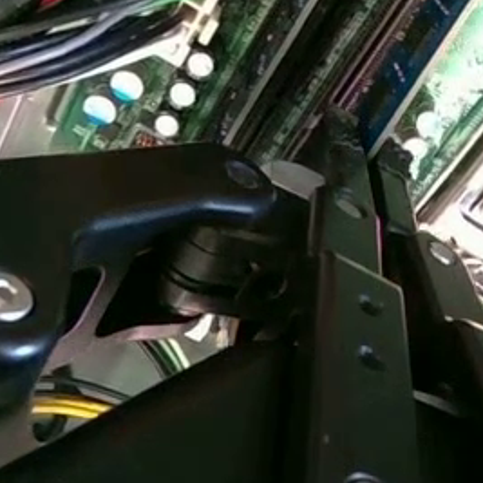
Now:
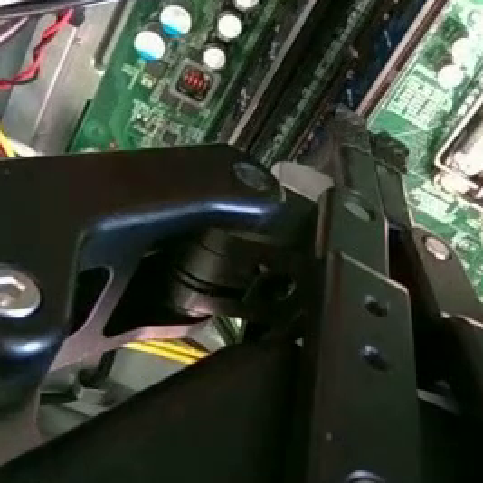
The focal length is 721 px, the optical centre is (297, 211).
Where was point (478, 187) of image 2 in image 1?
hidden
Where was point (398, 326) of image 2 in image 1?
on the gripper
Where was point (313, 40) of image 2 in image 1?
[272, 109]
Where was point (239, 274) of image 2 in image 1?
moved
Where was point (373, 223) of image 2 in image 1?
on the gripper
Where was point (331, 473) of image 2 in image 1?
on the gripper
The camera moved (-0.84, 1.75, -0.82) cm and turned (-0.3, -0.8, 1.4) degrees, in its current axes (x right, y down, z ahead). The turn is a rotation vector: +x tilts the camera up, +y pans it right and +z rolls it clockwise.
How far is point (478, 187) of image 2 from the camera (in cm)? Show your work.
In image 1: hidden, so can't triangulate
Estimated depth ≈ 20.5 cm
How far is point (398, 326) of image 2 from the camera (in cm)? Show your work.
In image 1: it moves with the camera, so can't triangulate
Estimated depth ≈ 9.2 cm
